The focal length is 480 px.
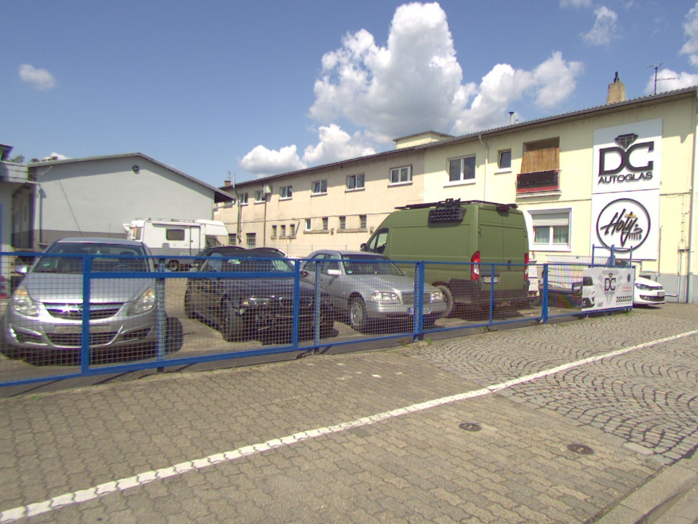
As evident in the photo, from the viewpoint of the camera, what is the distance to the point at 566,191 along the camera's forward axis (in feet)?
65.7

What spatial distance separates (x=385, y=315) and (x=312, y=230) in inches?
1073

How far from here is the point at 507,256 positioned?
34.8 feet

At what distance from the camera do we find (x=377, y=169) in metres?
29.7

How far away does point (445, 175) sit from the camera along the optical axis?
2532 cm

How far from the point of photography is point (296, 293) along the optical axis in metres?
6.09

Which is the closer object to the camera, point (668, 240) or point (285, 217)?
point (668, 240)

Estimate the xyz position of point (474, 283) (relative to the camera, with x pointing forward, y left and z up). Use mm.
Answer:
(8508, -2246, -366)

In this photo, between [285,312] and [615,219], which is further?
[615,219]

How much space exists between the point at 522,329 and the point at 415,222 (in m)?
3.67

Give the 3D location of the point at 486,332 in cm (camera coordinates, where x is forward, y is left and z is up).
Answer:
(873, -254, -125)

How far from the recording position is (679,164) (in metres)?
16.7

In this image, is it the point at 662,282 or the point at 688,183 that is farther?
the point at 688,183

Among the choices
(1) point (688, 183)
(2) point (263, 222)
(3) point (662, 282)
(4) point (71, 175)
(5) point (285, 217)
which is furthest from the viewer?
(2) point (263, 222)

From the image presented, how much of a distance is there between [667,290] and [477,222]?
37.1ft

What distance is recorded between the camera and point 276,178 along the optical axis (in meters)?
39.3

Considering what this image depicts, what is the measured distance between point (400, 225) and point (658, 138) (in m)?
12.0

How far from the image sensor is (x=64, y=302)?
4.64 metres

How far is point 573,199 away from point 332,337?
15956 millimetres

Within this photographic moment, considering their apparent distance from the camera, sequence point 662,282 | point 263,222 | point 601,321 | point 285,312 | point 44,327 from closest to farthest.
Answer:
point 44,327 < point 285,312 < point 601,321 < point 662,282 < point 263,222

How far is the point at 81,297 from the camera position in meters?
5.54

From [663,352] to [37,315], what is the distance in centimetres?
868

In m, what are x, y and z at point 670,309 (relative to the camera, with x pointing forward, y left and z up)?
(13.77, -9.50, -1.34)
